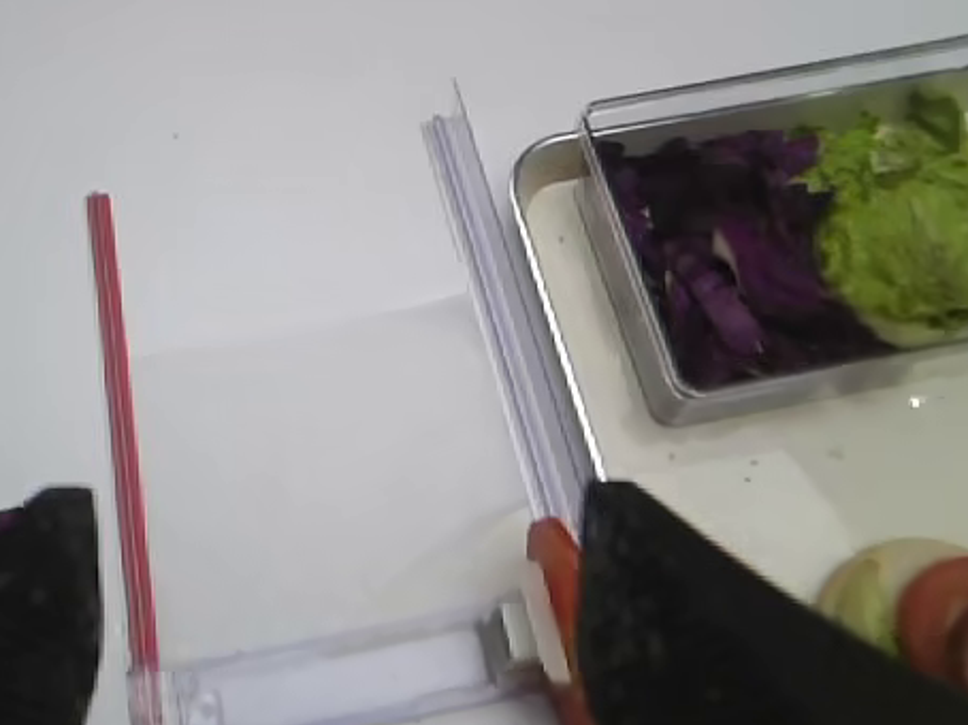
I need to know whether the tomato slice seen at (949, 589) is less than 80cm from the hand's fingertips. Yes
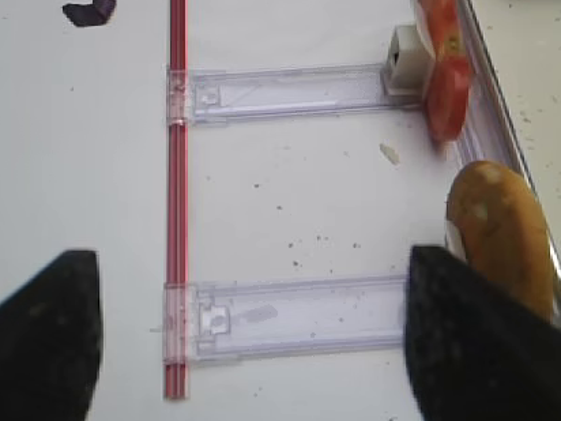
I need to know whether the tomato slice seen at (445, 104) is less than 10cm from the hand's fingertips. No
